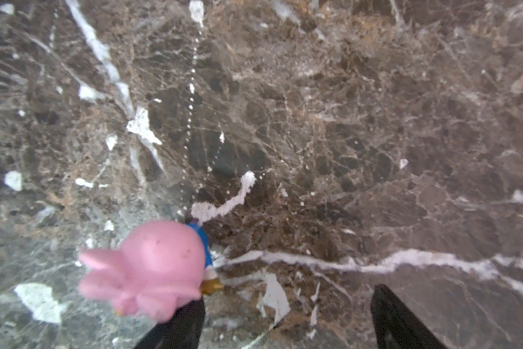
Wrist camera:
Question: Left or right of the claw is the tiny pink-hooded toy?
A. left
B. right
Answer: A. left

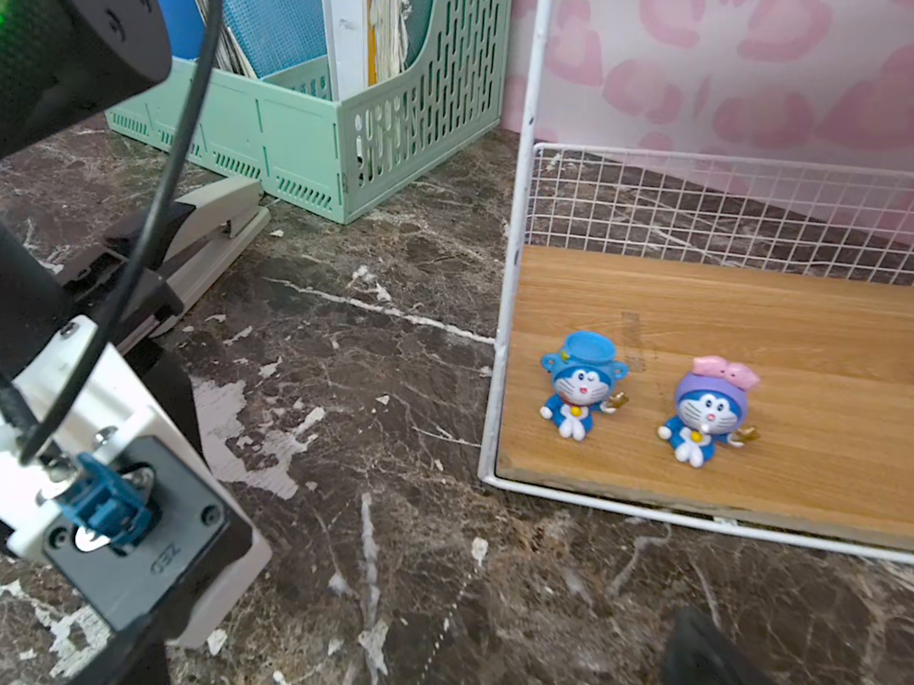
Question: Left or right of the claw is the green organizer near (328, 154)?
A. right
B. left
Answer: B. left

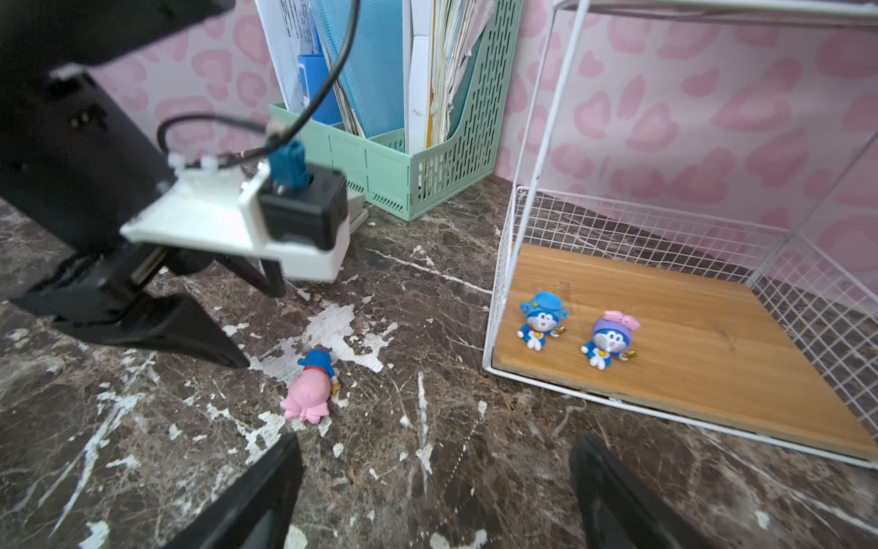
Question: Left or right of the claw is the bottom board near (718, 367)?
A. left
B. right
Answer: B. right

